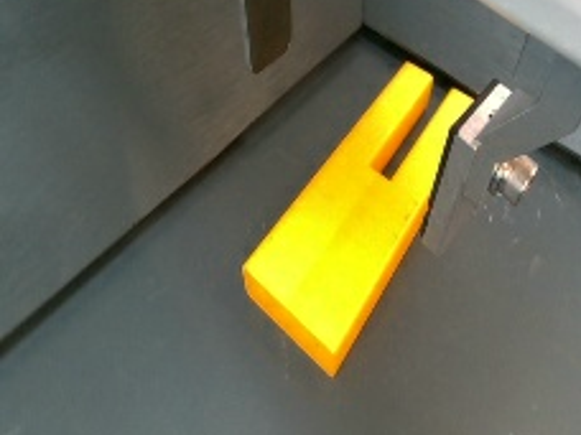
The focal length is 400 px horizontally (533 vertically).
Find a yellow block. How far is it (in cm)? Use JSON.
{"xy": [319, 273], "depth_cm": 17.9}
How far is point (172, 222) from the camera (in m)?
0.216
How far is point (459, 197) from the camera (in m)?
0.116
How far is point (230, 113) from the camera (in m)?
0.234
